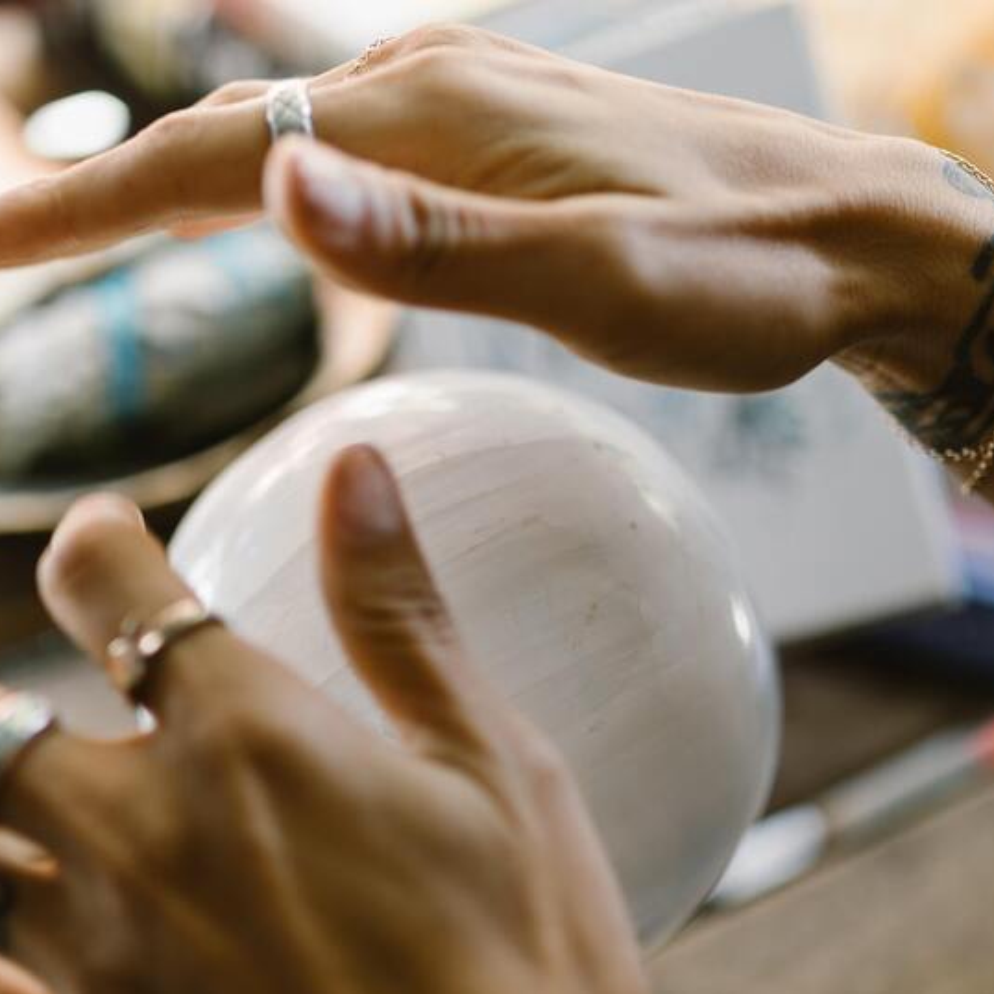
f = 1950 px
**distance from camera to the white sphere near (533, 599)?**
Around 12.8 in.

